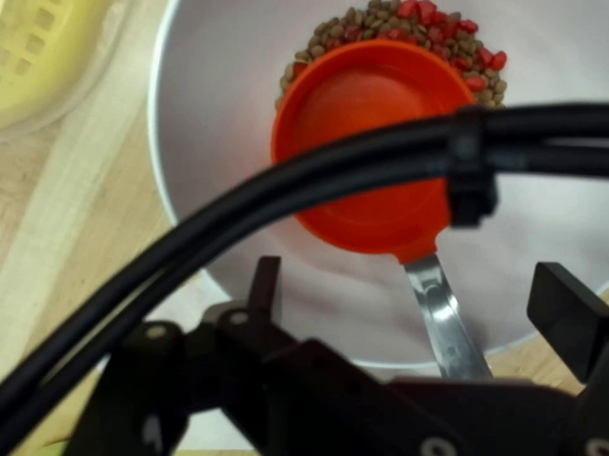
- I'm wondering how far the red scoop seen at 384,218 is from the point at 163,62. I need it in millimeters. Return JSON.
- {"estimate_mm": 98}
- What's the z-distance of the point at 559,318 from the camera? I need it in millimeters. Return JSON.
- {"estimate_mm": 139}
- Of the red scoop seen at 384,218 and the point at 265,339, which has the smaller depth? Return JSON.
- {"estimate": "point at 265,339"}
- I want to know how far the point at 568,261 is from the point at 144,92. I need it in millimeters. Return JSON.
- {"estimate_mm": 192}
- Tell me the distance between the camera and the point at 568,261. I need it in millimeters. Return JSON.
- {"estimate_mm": 180}
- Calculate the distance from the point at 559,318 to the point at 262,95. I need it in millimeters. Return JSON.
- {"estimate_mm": 132}
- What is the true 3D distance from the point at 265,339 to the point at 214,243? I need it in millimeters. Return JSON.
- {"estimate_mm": 26}
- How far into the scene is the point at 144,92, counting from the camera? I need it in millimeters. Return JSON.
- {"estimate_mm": 209}
